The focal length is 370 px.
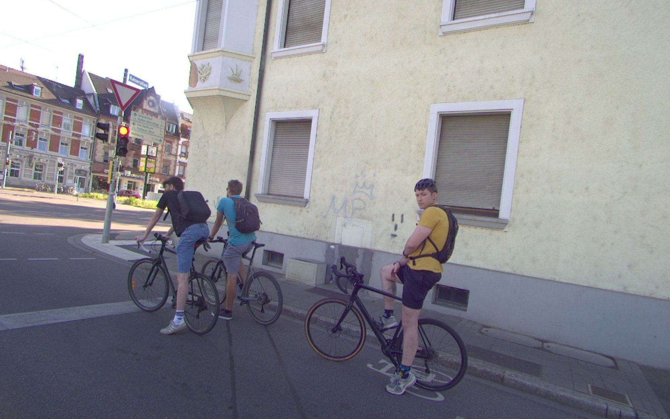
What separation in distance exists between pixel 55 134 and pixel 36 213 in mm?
43446

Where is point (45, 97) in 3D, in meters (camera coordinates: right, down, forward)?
(-38.70, -14.30, 49.34)

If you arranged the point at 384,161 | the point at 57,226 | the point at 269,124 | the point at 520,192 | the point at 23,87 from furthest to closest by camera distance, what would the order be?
the point at 23,87
the point at 57,226
the point at 269,124
the point at 384,161
the point at 520,192

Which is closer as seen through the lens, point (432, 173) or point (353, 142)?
point (432, 173)

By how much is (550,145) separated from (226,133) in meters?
7.28

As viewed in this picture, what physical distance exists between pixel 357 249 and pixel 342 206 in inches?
36.6

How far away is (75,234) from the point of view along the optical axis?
1127 cm

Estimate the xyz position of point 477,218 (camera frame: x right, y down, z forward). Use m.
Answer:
(2.38, 0.15, 6.22)

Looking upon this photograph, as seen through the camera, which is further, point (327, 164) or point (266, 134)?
point (266, 134)

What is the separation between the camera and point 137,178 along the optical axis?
5898 cm

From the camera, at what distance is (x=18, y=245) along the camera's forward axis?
820 cm

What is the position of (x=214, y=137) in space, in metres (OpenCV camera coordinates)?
(-3.20, -1.84, 9.84)

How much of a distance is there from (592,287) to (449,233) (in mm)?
3501

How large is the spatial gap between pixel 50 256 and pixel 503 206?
8.86m

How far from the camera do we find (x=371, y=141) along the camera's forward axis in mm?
7469

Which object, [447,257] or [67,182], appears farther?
[67,182]

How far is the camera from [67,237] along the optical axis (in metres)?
10.5

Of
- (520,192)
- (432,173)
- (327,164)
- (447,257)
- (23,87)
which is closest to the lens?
(447,257)

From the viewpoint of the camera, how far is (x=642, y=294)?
518 cm

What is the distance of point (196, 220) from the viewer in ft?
13.9

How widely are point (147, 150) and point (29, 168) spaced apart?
27.4 meters

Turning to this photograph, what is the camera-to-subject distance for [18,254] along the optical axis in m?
7.32

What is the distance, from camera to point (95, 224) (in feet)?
48.6
